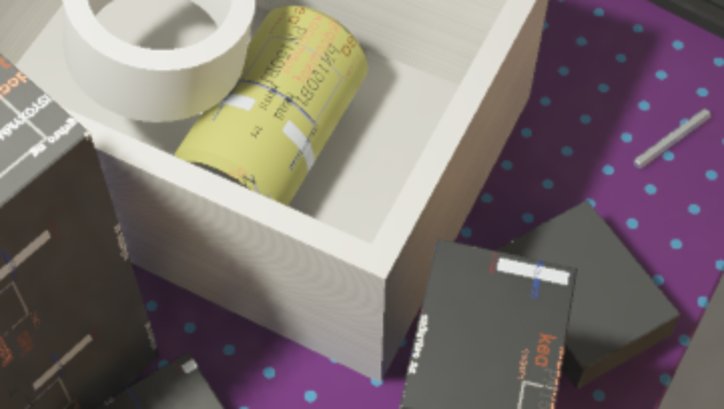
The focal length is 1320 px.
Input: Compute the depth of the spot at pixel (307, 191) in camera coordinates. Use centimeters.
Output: 75 centimetres
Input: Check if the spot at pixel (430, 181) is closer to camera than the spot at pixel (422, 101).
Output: yep
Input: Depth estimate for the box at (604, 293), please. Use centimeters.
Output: 69 centimetres
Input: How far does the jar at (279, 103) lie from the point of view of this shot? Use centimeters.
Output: 70 centimetres
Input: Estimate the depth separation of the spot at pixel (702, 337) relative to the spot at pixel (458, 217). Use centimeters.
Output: 98 centimetres
